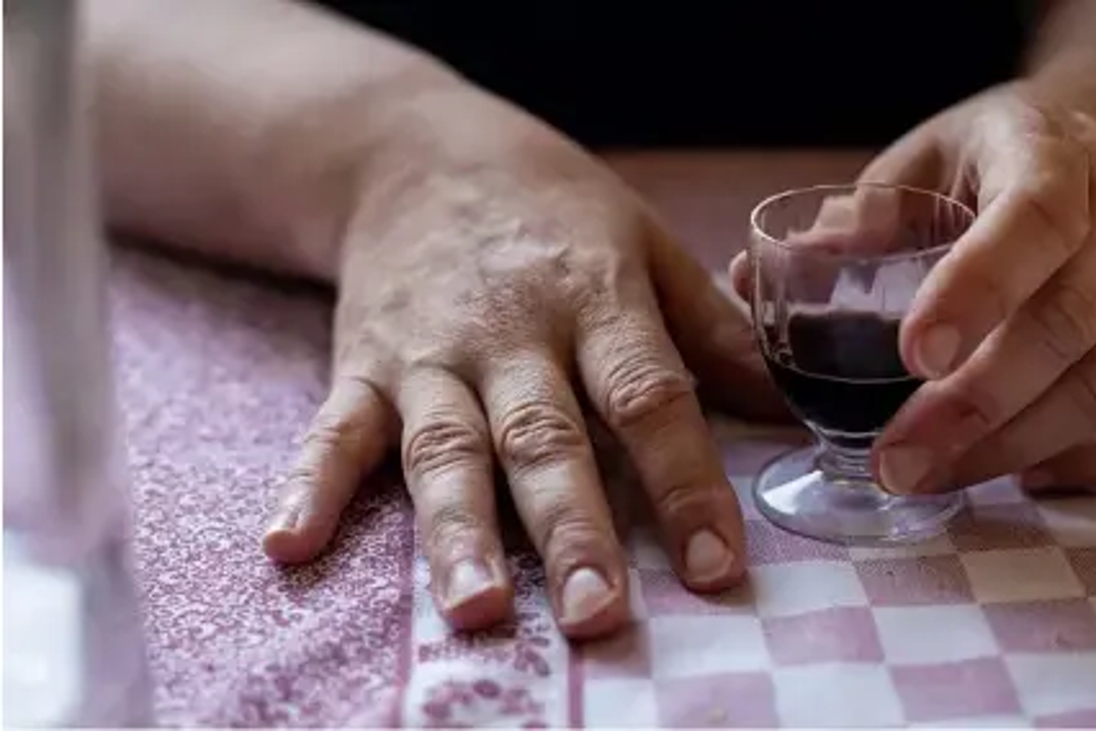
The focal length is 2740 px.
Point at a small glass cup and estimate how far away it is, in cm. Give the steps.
Position in the image: (845, 348)
Edges: (840, 541), (847, 186)
Size in the image = √((847 − 840)² + (541 − 186)²) = 355 px
Actual size ≈ 8.8 cm
Distance from the camera = focal length × actual size ÷ size in the image = 2740 × 8.8 ÷ 355 = 67.9 cm
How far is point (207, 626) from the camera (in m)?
0.639
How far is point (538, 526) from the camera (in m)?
0.654
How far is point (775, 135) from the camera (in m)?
0.947
